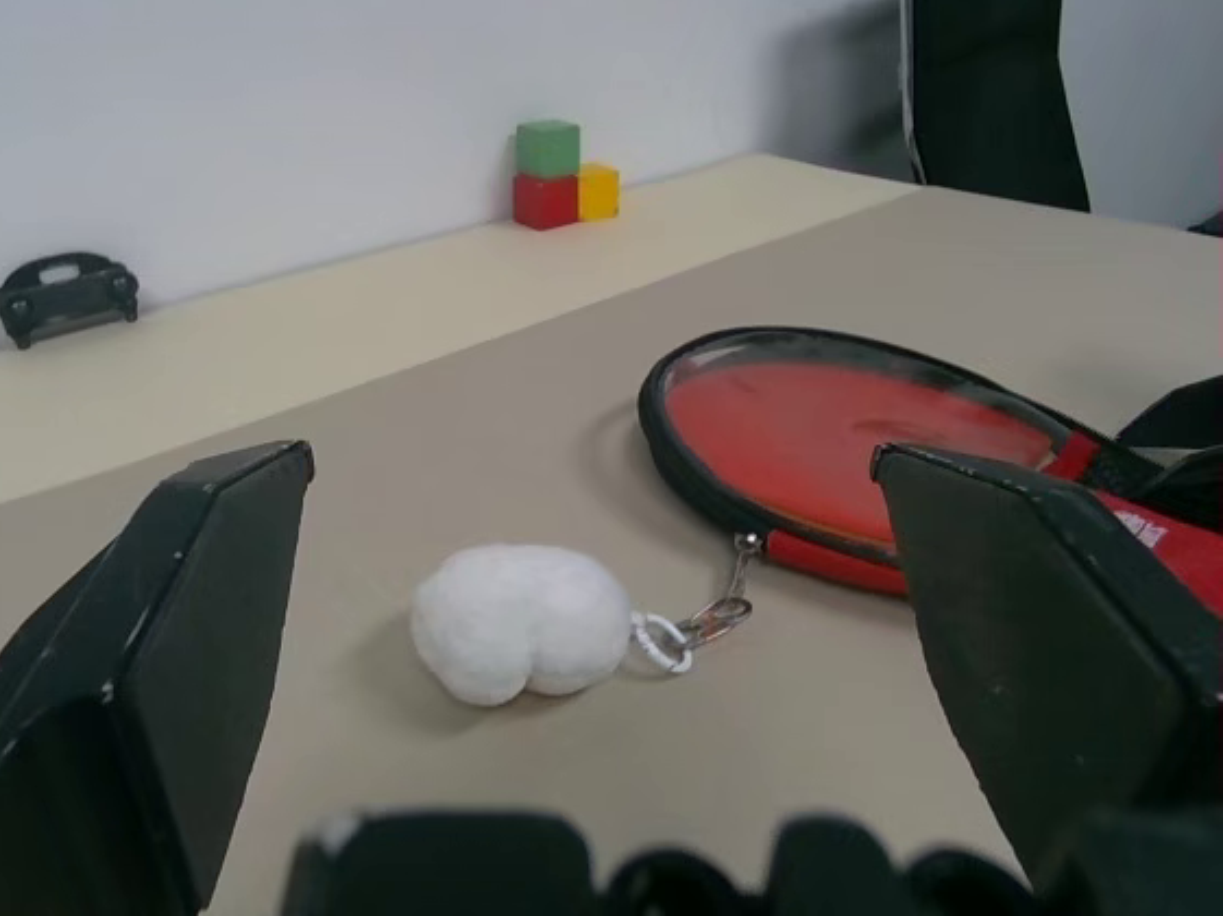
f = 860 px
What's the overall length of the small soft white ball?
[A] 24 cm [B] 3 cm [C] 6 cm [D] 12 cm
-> [C]
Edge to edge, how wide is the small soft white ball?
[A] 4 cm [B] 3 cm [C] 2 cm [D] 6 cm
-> [A]
